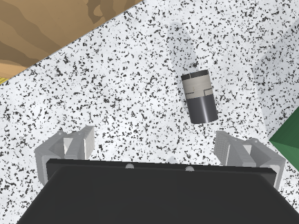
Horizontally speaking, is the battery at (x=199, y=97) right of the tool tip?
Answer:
yep
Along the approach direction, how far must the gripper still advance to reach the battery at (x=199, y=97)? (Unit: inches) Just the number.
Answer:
2.4
